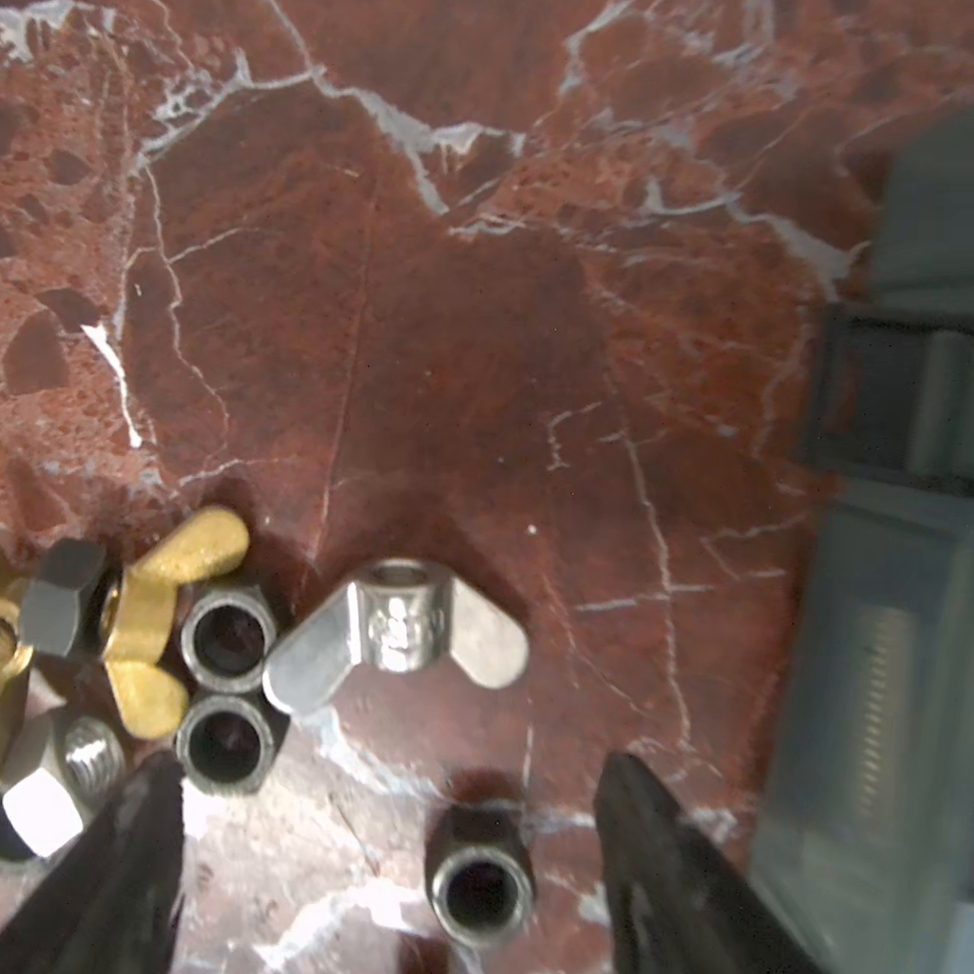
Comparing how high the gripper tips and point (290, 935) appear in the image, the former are higher.
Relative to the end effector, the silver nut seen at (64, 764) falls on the left.
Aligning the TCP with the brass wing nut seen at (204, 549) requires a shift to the left.
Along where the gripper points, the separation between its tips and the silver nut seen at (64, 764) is 24 mm.
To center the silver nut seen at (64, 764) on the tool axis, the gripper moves 64 mm to the left and 30 mm down.
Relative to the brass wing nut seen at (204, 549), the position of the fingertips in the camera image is lower.
